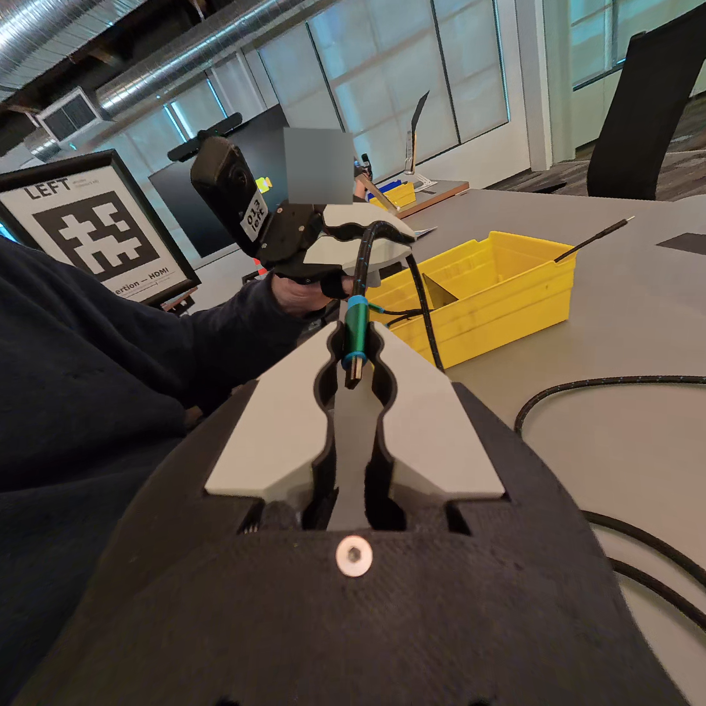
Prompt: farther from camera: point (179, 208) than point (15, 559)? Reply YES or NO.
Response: YES.

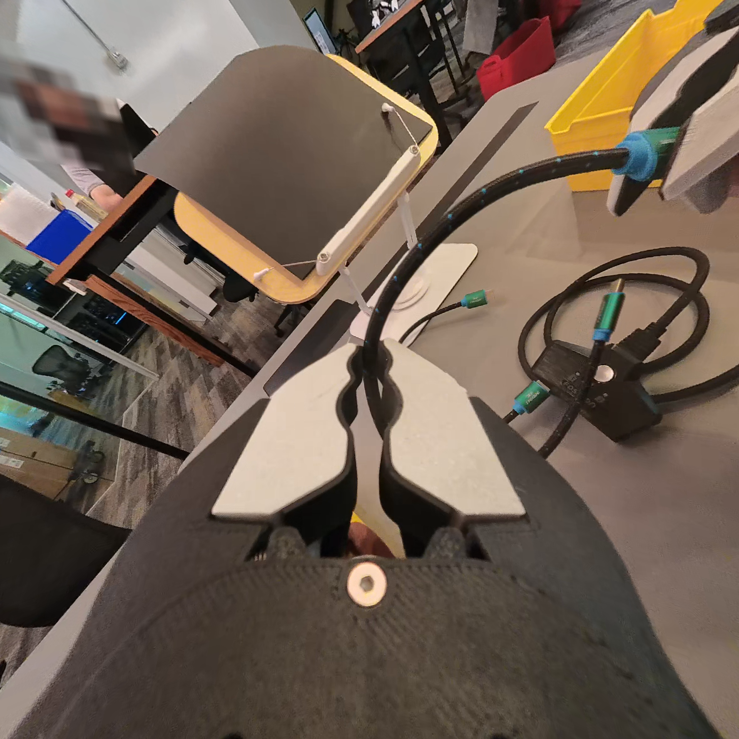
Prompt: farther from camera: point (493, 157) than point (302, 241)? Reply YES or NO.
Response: YES.

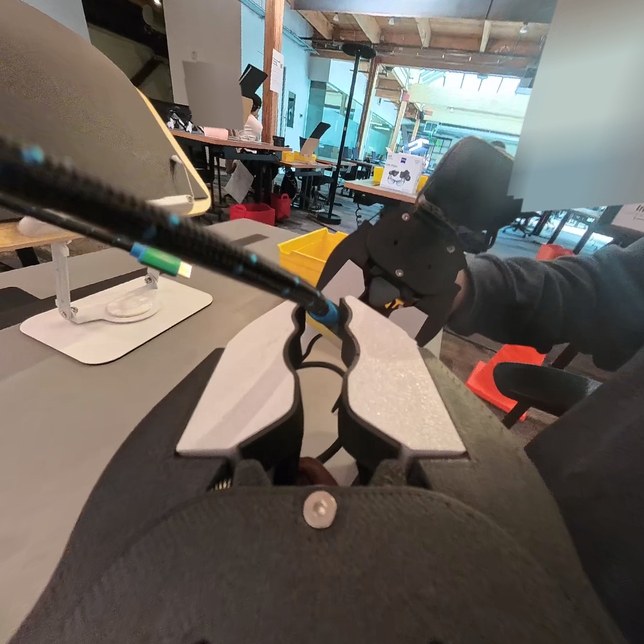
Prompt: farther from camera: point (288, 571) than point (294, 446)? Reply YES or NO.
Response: NO.

